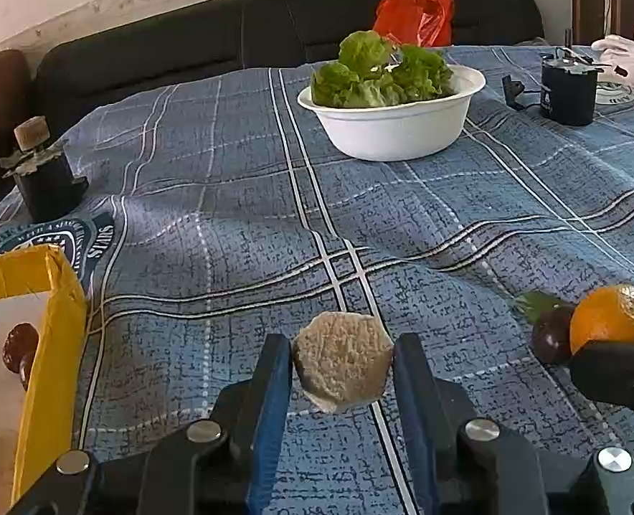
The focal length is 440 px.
10 cm — is point (612, 460) closer than that to the camera? Answer: yes
Point (118, 363) is how far from the camera in centimetres? A rough figure will do. Number only. Answer: 21
Depth order question: does point (186, 509) come after point (185, 133) going away from the camera? Answer: no
So how far away from us is point (263, 160) in this picture in centimetres? A rough figure will do. Number only. Answer: 38
